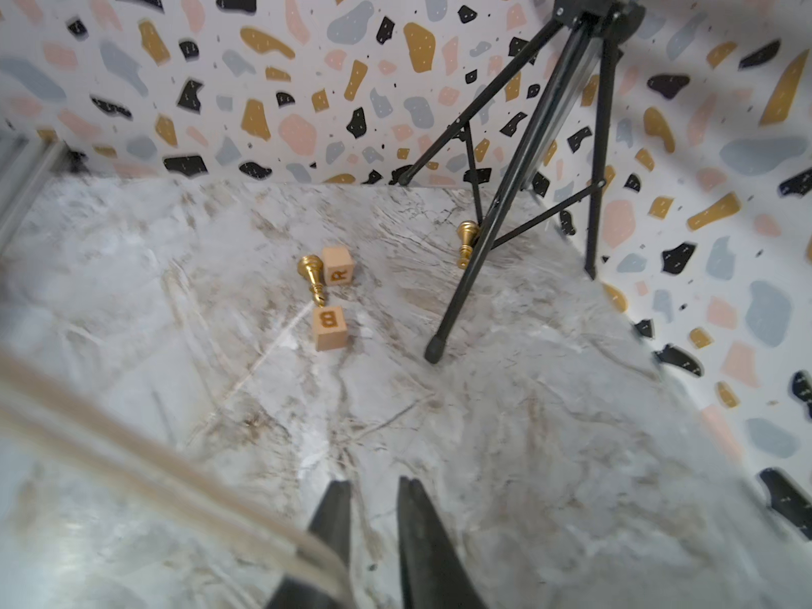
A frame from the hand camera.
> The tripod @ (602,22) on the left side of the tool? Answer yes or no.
No.
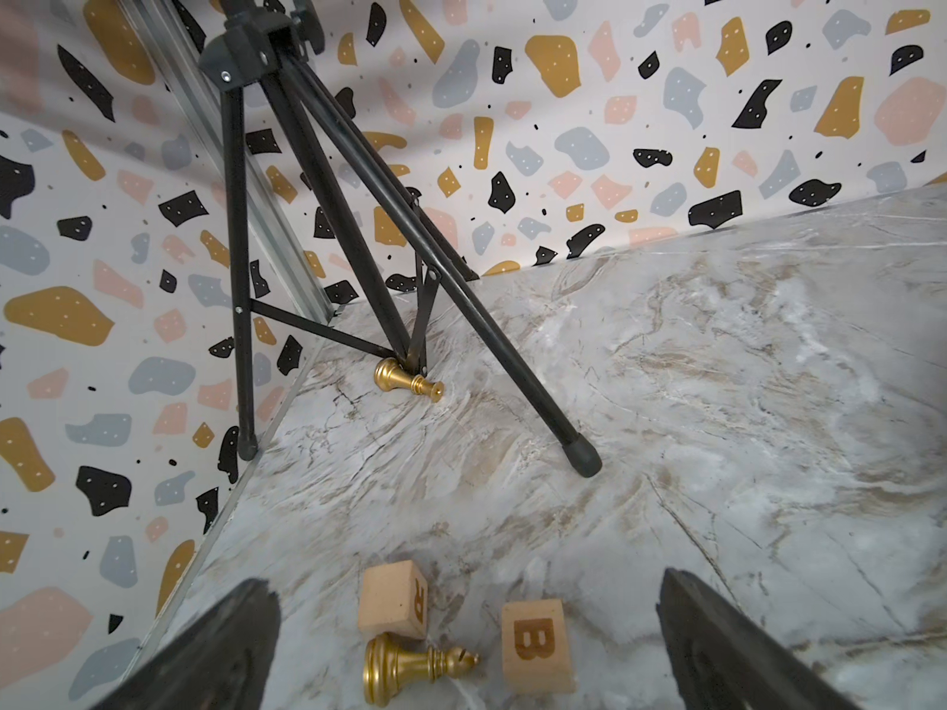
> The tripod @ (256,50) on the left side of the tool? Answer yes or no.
Yes.
